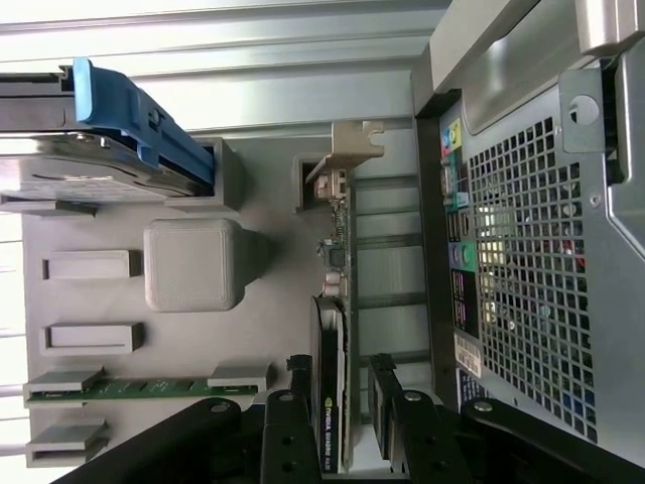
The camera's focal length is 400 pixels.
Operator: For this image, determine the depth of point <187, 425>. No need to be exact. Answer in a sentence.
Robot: Its depth is about 9 centimeters.
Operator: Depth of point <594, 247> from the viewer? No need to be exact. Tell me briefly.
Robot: 12 centimeters from the camera.
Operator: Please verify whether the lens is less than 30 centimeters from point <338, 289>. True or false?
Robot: true
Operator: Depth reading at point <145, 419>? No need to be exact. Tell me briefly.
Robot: About 26 centimeters.
